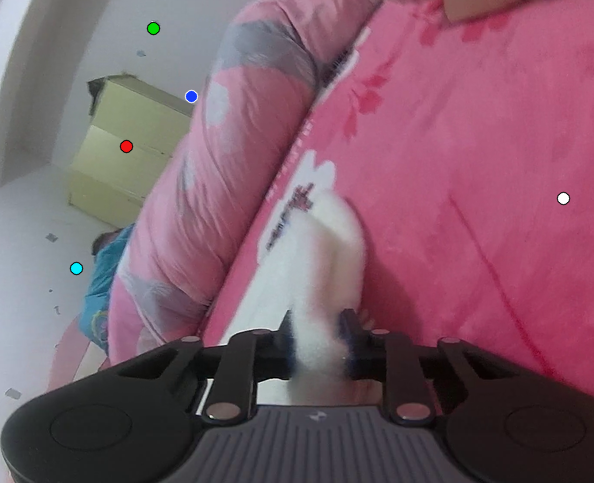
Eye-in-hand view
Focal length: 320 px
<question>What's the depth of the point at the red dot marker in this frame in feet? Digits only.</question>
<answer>6.5</answer>
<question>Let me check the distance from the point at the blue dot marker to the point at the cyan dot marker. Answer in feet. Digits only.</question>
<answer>4.9</answer>
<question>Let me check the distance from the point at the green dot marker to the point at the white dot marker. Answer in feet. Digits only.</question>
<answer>9.0</answer>
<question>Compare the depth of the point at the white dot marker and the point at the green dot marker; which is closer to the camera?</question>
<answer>point at the white dot marker</answer>
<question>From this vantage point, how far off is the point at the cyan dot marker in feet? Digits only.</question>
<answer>5.8</answer>
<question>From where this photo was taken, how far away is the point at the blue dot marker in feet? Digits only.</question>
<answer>7.3</answer>
